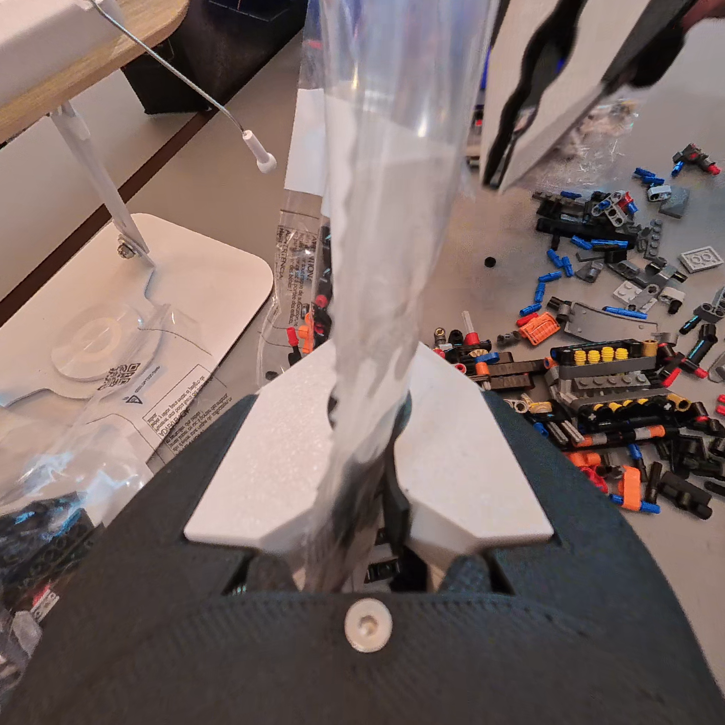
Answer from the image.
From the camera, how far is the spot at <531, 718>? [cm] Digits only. 4.2
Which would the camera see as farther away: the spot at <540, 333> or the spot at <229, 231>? spot at <229, 231>
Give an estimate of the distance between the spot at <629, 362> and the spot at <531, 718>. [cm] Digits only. 22.1
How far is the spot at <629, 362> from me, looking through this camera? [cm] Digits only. 21.3
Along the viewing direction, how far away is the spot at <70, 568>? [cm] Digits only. 20.5
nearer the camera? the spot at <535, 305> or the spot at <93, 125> spot at <535, 305>
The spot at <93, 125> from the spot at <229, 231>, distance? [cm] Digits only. 22.7
